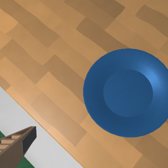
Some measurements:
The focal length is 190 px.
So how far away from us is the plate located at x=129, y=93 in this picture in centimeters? About 36.5 centimeters.
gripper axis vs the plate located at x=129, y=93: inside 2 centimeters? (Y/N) N.
